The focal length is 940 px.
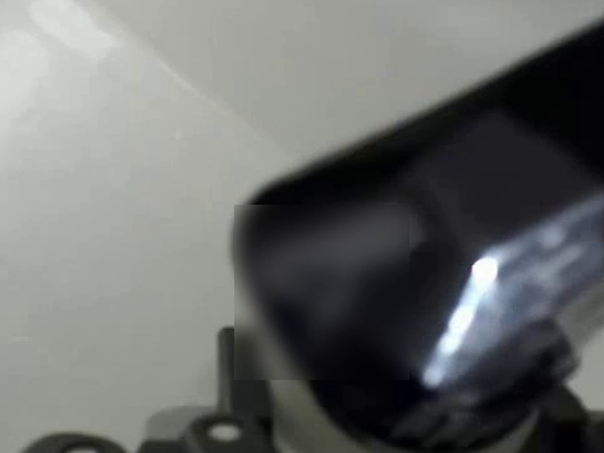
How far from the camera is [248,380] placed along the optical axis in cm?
14.3

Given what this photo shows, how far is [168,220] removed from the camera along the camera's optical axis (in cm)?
47.6

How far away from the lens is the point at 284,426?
0.144m

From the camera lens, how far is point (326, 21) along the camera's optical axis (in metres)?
0.369

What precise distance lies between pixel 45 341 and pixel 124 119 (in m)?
0.126

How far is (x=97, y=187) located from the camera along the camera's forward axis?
48.2cm

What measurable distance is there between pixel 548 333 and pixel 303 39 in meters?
0.270

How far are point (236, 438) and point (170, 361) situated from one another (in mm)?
332

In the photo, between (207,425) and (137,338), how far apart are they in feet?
1.100

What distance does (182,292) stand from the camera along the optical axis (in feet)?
1.516

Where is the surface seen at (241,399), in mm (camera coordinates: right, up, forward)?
(-9, -26, 137)

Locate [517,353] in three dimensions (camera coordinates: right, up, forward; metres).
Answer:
(0.031, -0.019, 0.138)

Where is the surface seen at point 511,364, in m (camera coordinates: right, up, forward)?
(0.030, -0.020, 0.138)

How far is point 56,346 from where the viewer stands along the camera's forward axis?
0.451 meters

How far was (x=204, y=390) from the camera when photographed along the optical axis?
1.454 feet

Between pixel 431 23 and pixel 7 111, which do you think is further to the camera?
pixel 7 111

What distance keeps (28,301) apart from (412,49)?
23.3cm

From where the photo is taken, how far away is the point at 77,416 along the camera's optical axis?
1.438 ft

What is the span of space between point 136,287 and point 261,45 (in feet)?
0.442

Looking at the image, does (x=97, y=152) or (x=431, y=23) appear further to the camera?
(x=97, y=152)
